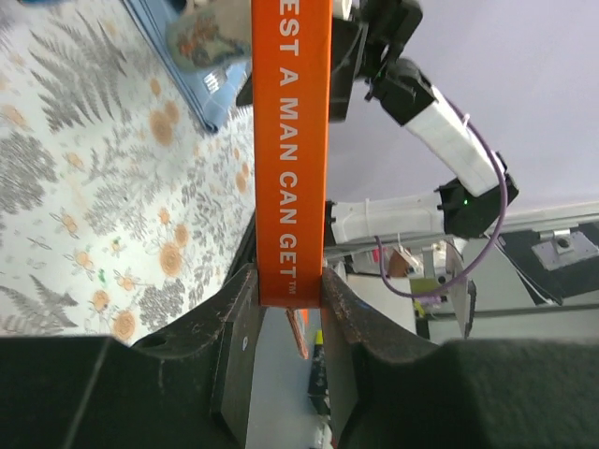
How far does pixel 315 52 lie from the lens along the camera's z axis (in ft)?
0.37

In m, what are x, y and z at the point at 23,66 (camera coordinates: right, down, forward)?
(-0.229, -0.138, 0.310)

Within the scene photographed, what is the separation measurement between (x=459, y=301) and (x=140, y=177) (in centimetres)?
86.6

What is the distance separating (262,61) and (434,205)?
0.57m

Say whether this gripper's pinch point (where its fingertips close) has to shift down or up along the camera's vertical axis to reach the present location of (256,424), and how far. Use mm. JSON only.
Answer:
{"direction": "down", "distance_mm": 304}

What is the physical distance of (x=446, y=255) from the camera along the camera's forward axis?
3.633 feet

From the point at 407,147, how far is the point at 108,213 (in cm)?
71.5

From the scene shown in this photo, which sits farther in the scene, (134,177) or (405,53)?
(405,53)

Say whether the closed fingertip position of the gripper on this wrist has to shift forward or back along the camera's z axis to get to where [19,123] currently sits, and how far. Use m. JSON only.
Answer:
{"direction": "forward", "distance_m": 0.149}

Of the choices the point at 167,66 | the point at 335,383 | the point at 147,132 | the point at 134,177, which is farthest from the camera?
the point at 167,66

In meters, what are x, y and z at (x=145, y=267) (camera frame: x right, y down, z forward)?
(-0.165, 0.045, 0.412)

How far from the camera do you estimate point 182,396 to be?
0.170ft

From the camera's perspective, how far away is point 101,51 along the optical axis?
398 millimetres

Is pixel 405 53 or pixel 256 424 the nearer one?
pixel 256 424

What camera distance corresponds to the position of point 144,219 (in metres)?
0.42

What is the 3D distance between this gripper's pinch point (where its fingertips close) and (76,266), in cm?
26.5

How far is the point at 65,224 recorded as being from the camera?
1.065 feet

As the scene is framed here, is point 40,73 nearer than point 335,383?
No

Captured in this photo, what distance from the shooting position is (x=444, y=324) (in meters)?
3.03

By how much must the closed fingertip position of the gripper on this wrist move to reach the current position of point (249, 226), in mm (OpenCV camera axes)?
(-78, -20, 535)

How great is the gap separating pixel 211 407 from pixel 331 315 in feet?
0.13

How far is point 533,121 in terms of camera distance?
791 mm

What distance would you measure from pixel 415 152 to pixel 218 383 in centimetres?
90.5

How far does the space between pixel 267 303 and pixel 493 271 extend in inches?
122.85

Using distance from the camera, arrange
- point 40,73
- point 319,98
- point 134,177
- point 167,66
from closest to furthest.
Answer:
point 319,98
point 40,73
point 134,177
point 167,66

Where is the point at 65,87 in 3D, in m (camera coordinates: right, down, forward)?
(-0.216, -0.134, 0.346)

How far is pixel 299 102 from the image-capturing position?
0.384 ft
